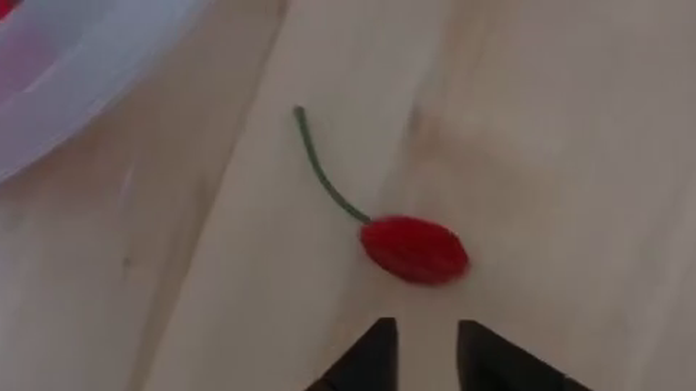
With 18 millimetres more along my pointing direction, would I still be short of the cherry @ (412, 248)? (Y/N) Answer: Y.
